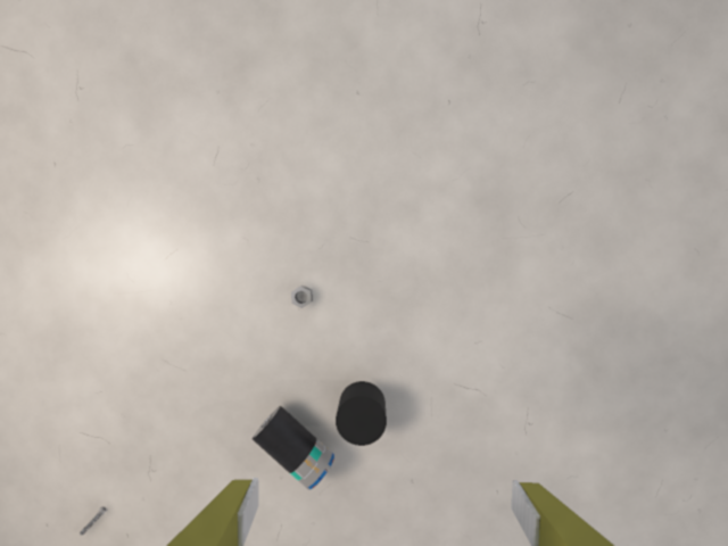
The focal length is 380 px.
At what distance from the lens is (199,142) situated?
310 millimetres

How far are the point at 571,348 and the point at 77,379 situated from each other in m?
0.422

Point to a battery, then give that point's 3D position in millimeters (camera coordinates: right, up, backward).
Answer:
(294, 448), at (-54, -137, -295)

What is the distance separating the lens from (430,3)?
298 millimetres

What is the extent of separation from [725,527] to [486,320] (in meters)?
0.272

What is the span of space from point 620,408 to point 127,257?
433mm

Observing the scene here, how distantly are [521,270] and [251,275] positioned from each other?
8.80 inches

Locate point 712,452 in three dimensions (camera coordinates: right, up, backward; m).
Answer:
(0.293, -0.150, -0.318)

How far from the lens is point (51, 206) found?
0.318 metres

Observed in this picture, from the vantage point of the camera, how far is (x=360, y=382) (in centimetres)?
31.8

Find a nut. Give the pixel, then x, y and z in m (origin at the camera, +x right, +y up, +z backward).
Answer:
(297, 302), at (-0.054, -0.024, -0.310)

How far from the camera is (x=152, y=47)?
0.306 metres

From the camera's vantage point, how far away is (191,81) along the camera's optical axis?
307 mm

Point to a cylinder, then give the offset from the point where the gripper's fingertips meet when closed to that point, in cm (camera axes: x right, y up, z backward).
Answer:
[361,413], offset (-1.0, -2.7, -15.1)

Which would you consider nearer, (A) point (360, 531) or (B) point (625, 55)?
(B) point (625, 55)

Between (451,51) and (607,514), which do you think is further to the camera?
(607,514)

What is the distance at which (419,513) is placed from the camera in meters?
0.329

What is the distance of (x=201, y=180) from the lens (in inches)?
12.30

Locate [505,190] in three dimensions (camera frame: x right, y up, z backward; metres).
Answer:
(0.115, 0.067, -0.307)

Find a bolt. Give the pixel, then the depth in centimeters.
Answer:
(93, 520), 33.2 centimeters

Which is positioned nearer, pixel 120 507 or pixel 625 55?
pixel 625 55
